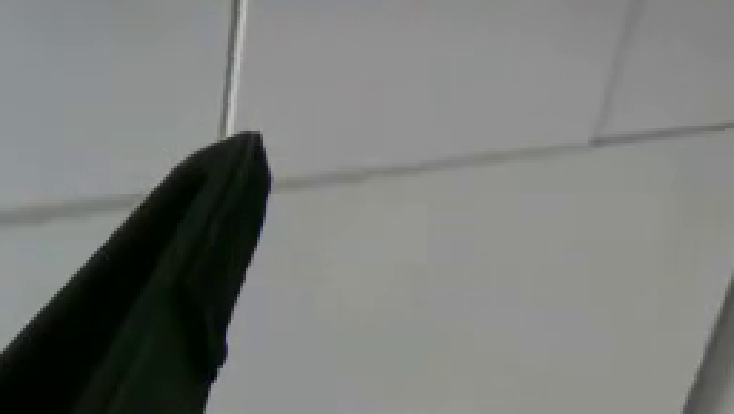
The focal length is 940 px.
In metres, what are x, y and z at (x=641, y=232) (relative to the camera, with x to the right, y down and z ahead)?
(0.155, 0.014, 0.514)

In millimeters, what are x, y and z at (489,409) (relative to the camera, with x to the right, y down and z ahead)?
(69, 112, 519)

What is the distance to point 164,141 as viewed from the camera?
1.165 feet

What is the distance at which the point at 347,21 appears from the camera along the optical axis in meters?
0.364

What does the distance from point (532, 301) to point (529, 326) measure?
0.017 m

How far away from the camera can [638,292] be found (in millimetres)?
539

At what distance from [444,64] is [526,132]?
0.063m

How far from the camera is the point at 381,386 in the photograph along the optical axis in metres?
0.469

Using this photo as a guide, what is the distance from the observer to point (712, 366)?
63.1 centimetres

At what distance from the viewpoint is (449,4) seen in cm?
38.1

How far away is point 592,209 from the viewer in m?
0.483

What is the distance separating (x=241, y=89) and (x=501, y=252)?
0.547 feet

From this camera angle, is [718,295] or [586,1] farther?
[718,295]

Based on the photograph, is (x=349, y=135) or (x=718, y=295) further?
(x=718, y=295)

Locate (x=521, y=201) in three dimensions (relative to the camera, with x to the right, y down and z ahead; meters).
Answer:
(0.076, -0.003, 0.455)

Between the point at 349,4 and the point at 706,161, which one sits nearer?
the point at 349,4

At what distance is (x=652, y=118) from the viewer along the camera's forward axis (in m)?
0.472

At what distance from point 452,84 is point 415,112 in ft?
0.066

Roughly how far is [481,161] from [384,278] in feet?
0.226

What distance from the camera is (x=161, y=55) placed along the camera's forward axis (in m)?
0.340

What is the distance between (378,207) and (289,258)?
4.3cm
